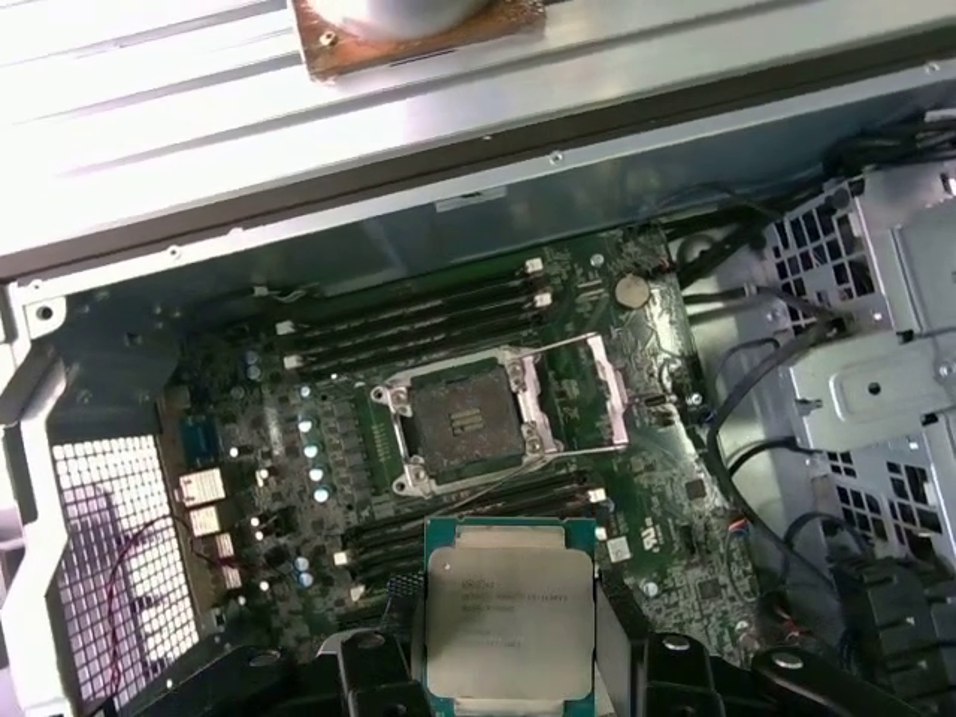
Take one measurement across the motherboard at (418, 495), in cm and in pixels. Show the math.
Real size ≈ 28.5 cm
Edges: (198, 538), (689, 443)
Apparent size = √((689 − 198)² + (538 − 443)²) = 500 px
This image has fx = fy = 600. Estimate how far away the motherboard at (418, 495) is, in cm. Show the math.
Distance from the camera = focal length × real size ÷ apparent size = 600 × 28.5 ÷ 500 = 34.2 cm
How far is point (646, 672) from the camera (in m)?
0.101
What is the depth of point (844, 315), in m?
0.306
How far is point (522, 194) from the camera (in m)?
0.258
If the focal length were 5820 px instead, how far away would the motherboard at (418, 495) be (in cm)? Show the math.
Distance from the camera = focal length × real size ÷ apparent size = 5820 × 28.5 ÷ 500 = 331.7 cm
